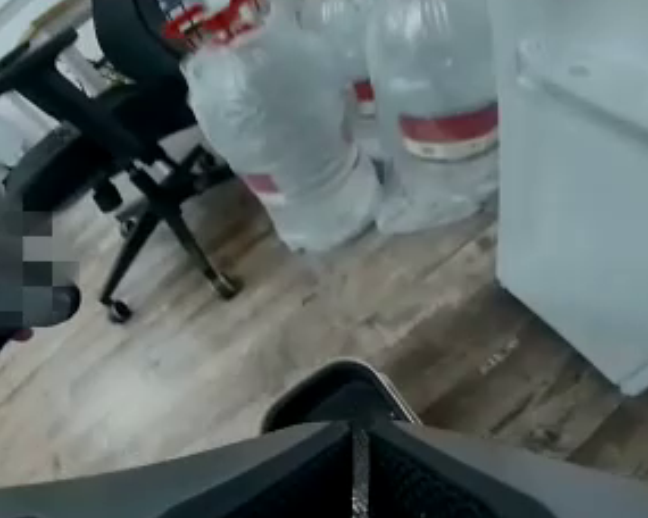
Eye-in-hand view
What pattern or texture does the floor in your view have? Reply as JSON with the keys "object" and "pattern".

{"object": "floor", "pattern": "wood grain"}

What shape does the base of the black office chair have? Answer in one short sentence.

The chair's base is star-shaped, with legs spreading out from the centre.

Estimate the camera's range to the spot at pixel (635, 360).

The depth is 12.4 inches.

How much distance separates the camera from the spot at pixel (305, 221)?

27.6 inches.

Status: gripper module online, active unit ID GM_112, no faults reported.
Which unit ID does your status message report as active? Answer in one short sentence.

The active unit ID is GM_112.

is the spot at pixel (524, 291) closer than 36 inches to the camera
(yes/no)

Yes.

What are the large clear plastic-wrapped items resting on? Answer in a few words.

On the floor.

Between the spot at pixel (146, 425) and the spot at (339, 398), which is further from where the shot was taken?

The spot at pixel (146, 425), it's more distant.

